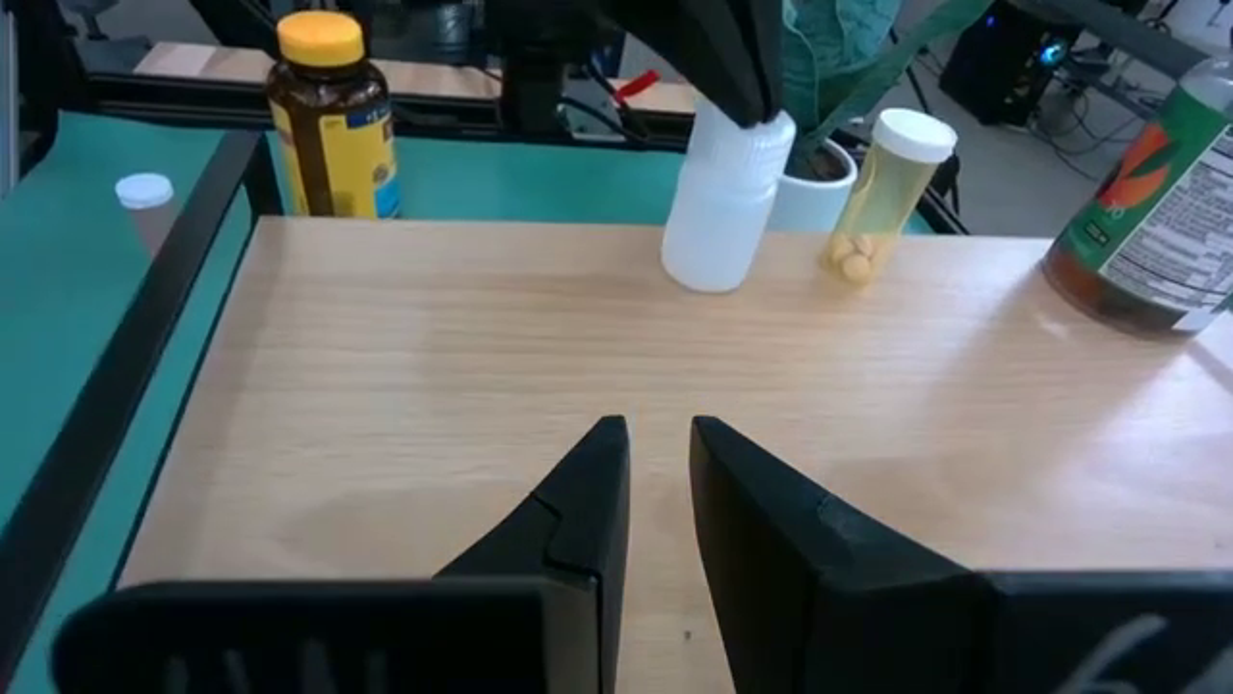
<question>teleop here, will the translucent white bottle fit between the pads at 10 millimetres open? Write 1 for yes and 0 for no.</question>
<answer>0</answer>
